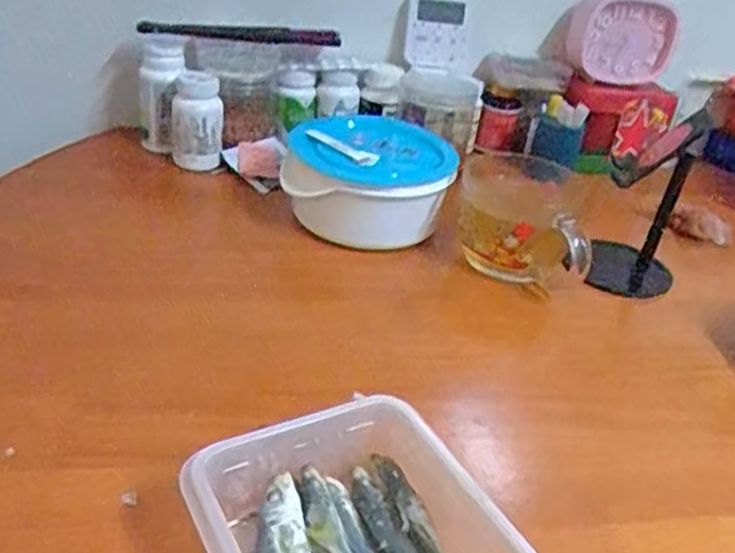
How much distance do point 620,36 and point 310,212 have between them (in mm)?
460

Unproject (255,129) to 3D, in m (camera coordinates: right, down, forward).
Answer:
(-0.128, -0.168, 0.803)

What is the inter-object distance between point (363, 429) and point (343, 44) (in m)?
0.553

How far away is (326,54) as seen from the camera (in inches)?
31.82

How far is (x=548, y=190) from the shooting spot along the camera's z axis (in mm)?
661

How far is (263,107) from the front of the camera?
797 mm

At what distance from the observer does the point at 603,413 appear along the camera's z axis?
0.489 metres

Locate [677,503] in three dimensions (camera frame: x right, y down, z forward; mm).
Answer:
(185, 135, 420)

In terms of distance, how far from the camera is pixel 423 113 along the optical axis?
80.9 centimetres

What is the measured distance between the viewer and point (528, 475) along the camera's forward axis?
1.378 ft

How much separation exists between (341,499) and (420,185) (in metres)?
0.321

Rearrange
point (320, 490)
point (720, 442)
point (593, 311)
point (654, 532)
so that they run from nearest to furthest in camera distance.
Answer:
point (320, 490) < point (654, 532) < point (720, 442) < point (593, 311)

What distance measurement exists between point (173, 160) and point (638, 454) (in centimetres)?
53.1

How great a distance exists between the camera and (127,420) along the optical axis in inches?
16.40

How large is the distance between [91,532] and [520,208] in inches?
16.42

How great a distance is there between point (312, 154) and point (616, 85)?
421mm

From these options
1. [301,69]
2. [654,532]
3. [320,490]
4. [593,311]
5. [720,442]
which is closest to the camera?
[320,490]

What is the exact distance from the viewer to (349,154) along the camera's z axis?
0.642 meters

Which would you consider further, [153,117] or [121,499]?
[153,117]

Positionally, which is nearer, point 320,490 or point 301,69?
point 320,490

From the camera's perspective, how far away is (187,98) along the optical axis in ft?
2.371

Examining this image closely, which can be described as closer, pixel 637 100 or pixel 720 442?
pixel 720 442

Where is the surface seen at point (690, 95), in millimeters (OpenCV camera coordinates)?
(434, -243, 945)
